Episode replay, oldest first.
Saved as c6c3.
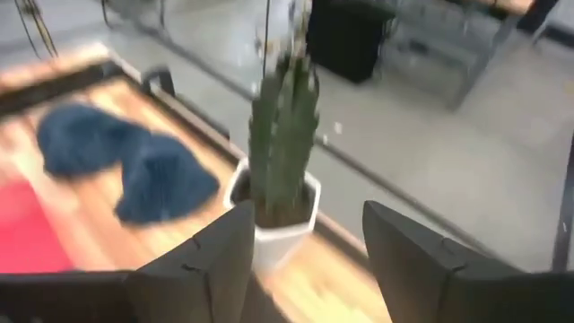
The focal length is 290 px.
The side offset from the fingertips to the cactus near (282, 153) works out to 1.2 cm to the left.
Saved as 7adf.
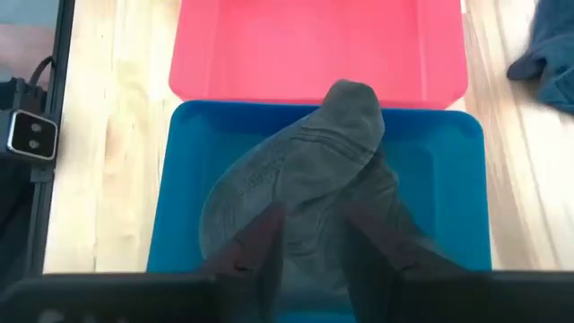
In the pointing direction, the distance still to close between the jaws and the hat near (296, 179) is 2.6 cm.
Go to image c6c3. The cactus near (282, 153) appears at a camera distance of 29.9 cm.
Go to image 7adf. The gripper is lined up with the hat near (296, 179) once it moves 0.5 cm to the left and 0.1 cm up.
